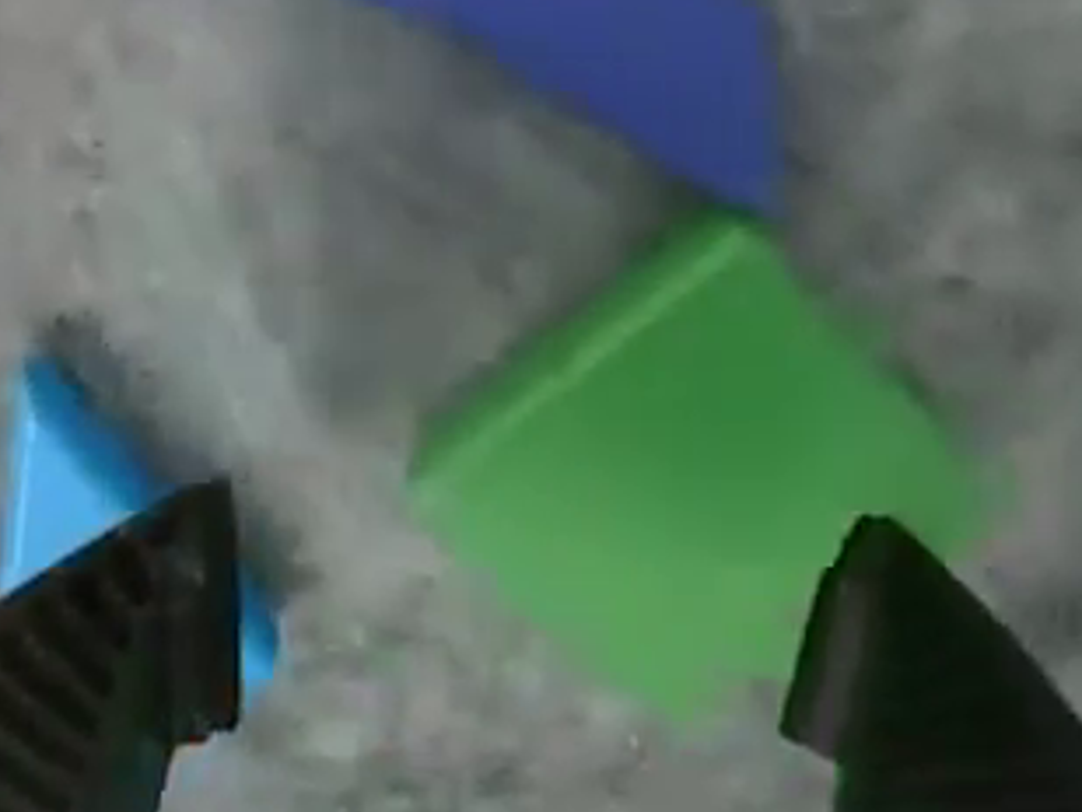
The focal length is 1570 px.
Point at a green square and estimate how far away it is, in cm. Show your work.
Location: (660, 470)
Edge pixels: (530, 614), (865, 354)
Size in the image = √((865 - 530)² + (614 - 354)²) = 424 px
Real size ≈ 3.6 cm
Depth = focal length × real size / size in the image = 1570 × 3.6 / 424 = 13.3 cm
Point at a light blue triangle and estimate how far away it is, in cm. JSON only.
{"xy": [85, 481], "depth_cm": 13.0}
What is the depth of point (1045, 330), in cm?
13.2
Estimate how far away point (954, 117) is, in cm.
12.5
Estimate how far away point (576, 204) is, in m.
0.128
